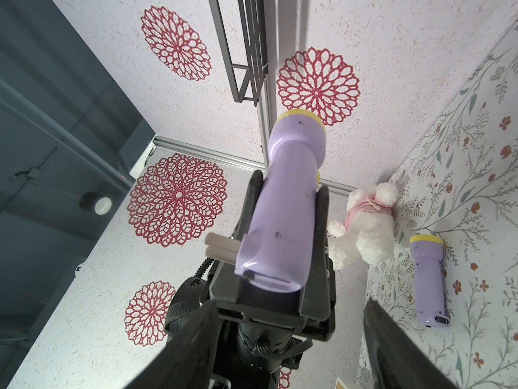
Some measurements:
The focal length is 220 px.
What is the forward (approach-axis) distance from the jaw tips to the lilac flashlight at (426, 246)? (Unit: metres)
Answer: The lilac flashlight at (426, 246): 0.208 m.
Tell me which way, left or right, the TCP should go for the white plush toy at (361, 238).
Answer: right
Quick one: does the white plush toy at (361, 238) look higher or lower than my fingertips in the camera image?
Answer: In the camera image, the white plush toy at (361, 238) appears higher than the fingertips.
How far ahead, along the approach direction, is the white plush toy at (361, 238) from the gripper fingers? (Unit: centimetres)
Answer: About 30.5 cm.
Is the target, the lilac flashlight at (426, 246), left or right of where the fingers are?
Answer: The lilac flashlight at (426, 246)? right.
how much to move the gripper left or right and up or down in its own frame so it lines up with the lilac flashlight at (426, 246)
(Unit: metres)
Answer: It's 0.210 m right and 0.137 m down in the gripper's frame.
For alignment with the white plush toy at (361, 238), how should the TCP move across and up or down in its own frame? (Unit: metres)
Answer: To center the white plush toy at (361, 238) on the tool axis, the gripper moves 0.145 m right and 0.198 m down.
